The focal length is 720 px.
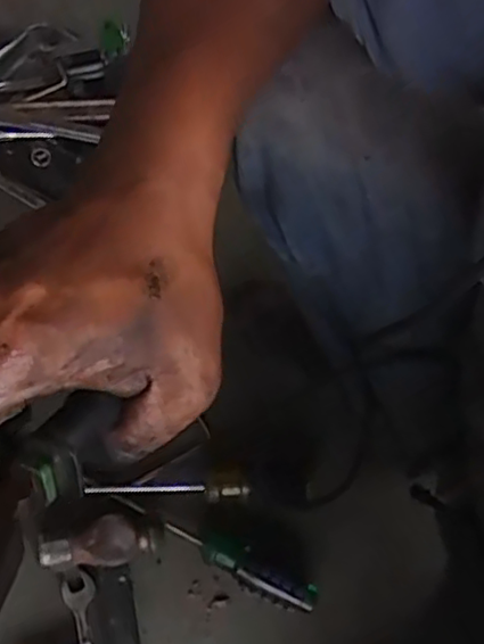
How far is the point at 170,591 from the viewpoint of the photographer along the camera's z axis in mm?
670

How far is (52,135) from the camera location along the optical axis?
0.832m

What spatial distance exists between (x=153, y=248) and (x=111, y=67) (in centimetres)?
71.3

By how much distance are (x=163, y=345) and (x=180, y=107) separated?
0.095 meters

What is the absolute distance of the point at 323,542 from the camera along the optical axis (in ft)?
2.239

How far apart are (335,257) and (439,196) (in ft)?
0.228

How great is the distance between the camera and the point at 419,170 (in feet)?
1.377

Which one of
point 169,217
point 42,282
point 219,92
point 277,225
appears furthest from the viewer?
point 277,225

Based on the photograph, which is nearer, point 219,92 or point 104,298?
point 104,298

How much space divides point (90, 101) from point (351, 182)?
1.760ft

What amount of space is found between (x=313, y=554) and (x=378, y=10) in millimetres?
491

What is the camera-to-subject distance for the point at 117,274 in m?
0.227

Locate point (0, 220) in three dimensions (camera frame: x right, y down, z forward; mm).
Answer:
(-277, -117, 798)

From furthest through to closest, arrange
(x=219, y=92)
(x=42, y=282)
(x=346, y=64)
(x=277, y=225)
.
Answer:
(x=277, y=225) > (x=346, y=64) > (x=219, y=92) > (x=42, y=282)

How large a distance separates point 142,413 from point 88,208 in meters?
0.072

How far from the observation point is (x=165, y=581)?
0.672 metres

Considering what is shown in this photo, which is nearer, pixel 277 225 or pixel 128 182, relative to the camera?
pixel 128 182

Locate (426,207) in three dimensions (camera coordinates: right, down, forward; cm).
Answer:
(10.5, -6.7, 42.9)

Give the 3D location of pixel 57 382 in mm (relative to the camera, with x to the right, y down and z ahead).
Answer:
(-56, 18, 216)

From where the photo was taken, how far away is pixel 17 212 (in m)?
0.809

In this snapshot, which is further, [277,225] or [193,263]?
[277,225]

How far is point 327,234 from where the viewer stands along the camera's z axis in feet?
1.459

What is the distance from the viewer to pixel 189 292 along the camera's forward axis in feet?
0.792
